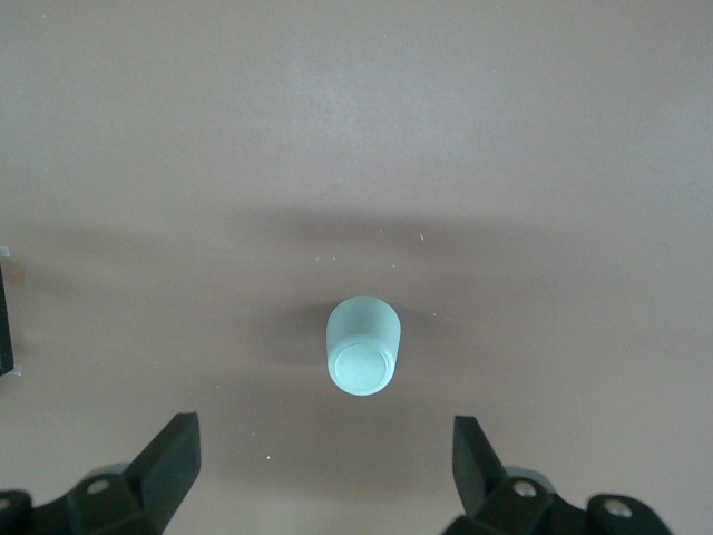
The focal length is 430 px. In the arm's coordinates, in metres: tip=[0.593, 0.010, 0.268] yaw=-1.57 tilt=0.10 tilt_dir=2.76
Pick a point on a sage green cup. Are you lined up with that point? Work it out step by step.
Sage green cup: pixel (363, 346)
Going straight down, the gripper lands at: (355, 272)
Offset right in the picture ≈ 0.009 m
Offset up in the picture ≈ -0.044 m
Picture right, in the arm's axes = (cos(yaw), sin(yaw)) = (cos(-1.57), sin(-1.57)) = (0.001, -1.000)
Picture up, in the arm's axes = (-sin(yaw), cos(yaw)) = (1.000, 0.001)
Move = offset right · picture right + offset up · picture up = 0.009 · (0.001, -1.000) + (-0.044) · (1.000, 0.001) = (-0.044, -0.009) m
Target = tip + move = (0.593, 0.010) + (-0.044, -0.009) = (0.549, 0.001) m
Length of the move = √((-0.044)² + (-0.009)²) = 0.045 m
Lined up (within 0.02 m)? 0.045 ≥ 0.02, so no
